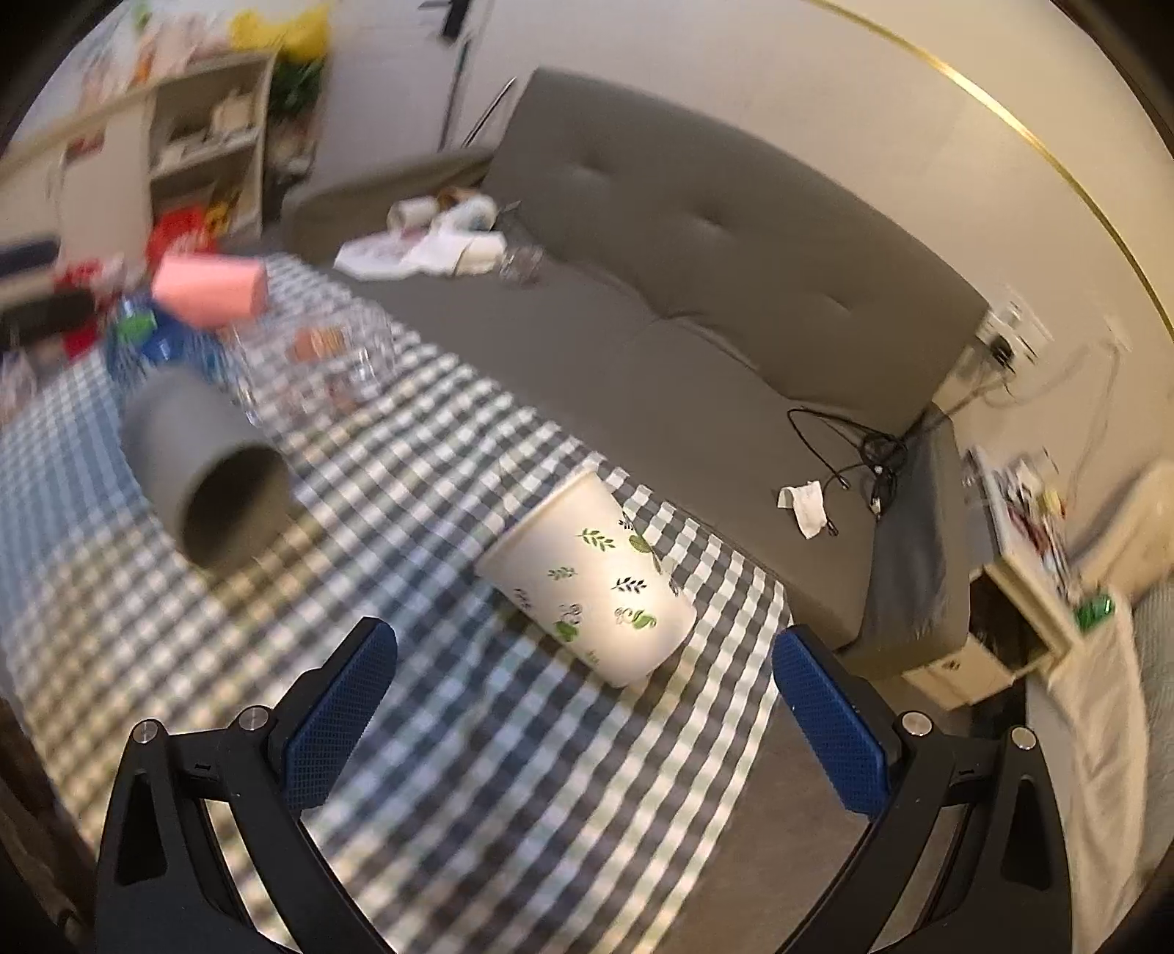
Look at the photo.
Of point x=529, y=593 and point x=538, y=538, point x=538, y=538 is higher.
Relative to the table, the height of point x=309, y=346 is 56mm.
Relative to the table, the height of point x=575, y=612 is 46mm.
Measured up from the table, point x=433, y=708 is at 0mm.
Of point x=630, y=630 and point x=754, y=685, point x=630, y=630 is higher.
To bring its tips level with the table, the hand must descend 91mm.
